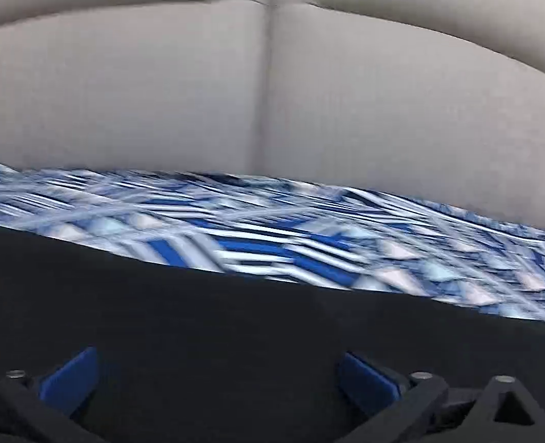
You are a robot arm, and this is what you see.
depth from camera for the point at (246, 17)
Somewhere near 0.458 metres.
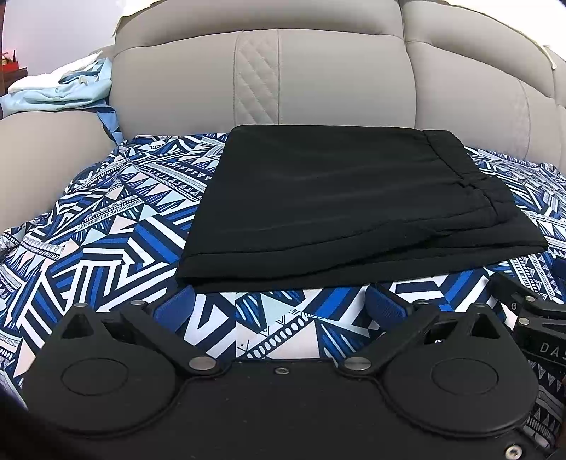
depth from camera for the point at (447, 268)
Somewhere near 0.161 metres.
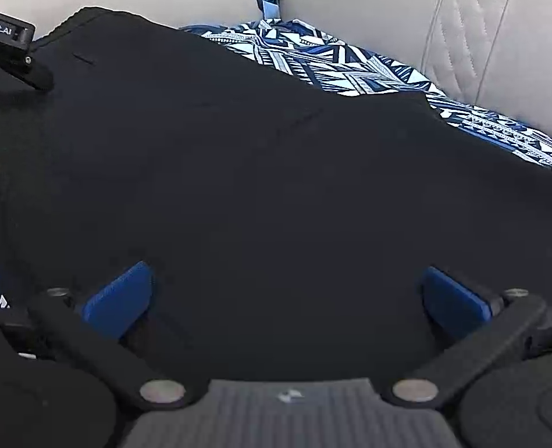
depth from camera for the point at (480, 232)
Somewhere near 0.165 metres.
